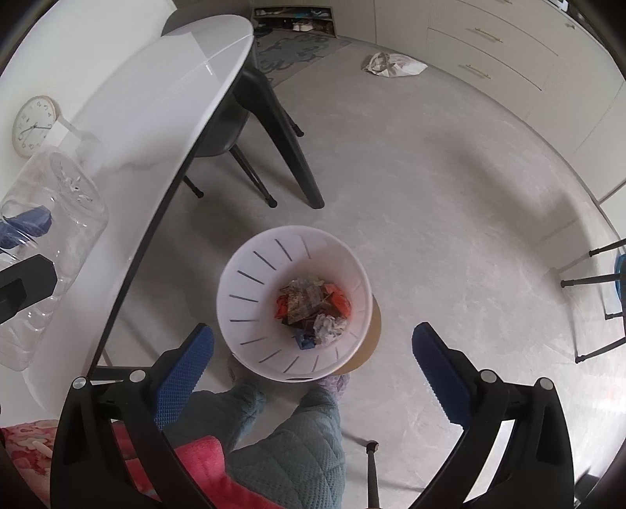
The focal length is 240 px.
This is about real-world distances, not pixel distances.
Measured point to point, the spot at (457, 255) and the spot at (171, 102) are 99.0 centimetres apart.
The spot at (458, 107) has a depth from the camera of 100.8 centimetres.
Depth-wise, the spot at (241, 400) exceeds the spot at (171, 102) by 43.0 centimetres.
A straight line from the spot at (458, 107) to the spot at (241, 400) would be 175.2 centimetres long.
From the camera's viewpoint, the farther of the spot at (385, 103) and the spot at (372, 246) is the spot at (385, 103).
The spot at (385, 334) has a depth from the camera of 80.9 centimetres.
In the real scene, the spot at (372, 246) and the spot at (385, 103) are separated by 84.3 centimetres, point to point.
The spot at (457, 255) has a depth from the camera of 83.2 centimetres.
